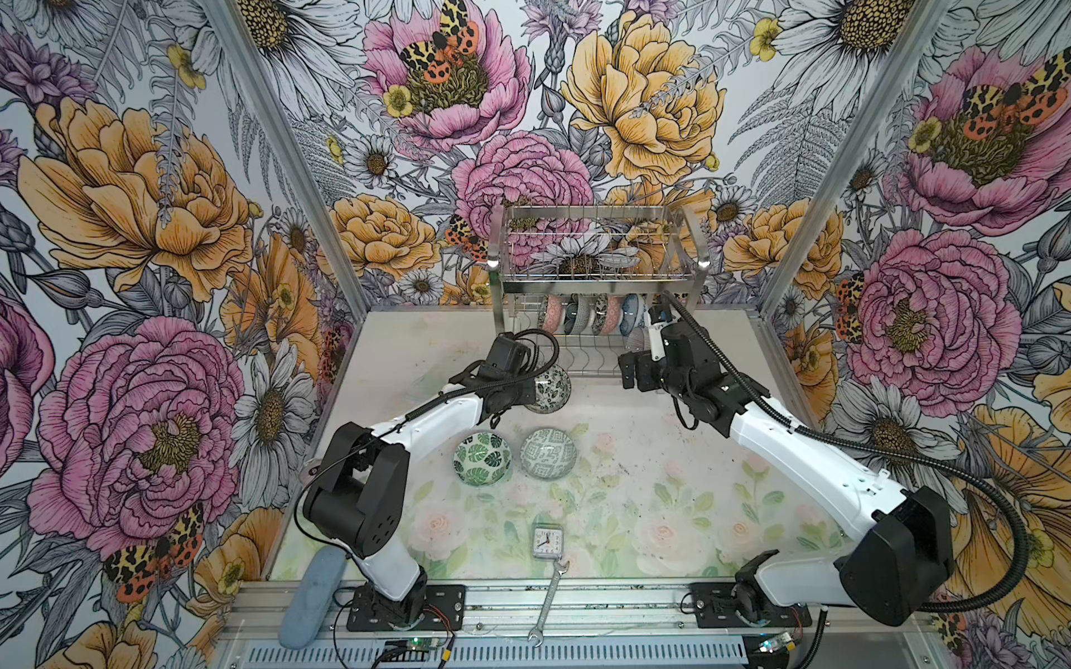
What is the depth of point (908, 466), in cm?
79.9
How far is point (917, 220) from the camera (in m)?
0.777
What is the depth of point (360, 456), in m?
0.508
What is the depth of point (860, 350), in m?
0.913
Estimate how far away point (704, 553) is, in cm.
82.3
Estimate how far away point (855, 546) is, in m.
0.516
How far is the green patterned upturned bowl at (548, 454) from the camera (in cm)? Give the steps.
Endpoints: (548, 426), (548, 481)
Real size ≈ 11.5 cm
Apparent size = 481 - 426 = 55 px
Focal length ≈ 420 px
Distance from the camera = focal length × real size / apparent size = 420 × 11.5 / 55 = 87.8 cm
